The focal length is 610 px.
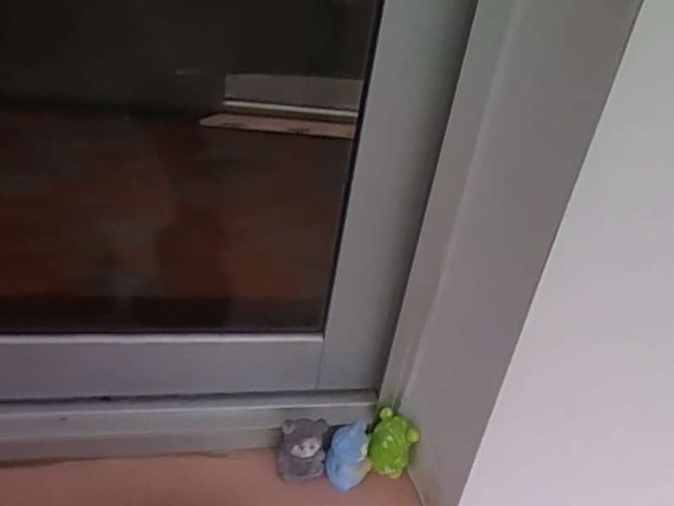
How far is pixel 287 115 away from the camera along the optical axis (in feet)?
5.888

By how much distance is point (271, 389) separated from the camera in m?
0.544

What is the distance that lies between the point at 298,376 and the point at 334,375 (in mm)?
34

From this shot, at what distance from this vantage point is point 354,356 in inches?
21.50

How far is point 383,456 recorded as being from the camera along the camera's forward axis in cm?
51.4

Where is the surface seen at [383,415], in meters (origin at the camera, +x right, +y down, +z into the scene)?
(0.040, 0.139, 0.519)

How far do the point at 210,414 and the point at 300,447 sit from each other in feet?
0.289

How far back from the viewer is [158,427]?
1.630 feet

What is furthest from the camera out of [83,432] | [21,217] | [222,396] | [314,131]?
[314,131]

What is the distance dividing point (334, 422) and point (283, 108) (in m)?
1.371

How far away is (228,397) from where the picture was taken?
535mm

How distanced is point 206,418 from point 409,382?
176 millimetres

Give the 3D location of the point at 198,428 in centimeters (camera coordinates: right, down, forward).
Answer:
(-11.6, 14.7, 50.7)

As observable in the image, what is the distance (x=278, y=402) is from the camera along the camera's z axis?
0.536m

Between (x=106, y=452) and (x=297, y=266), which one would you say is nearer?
(x=106, y=452)

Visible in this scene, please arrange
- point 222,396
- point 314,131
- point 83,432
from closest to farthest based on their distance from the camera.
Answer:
point 83,432, point 222,396, point 314,131

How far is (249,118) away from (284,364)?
1.257 m

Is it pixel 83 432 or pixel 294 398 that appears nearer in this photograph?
pixel 83 432

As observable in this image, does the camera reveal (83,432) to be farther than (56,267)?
No

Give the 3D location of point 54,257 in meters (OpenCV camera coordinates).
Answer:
(-0.724, 0.012, 1.551)

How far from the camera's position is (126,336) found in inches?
19.44

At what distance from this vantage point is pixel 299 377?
1.787 feet

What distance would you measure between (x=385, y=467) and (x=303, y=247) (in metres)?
1.314
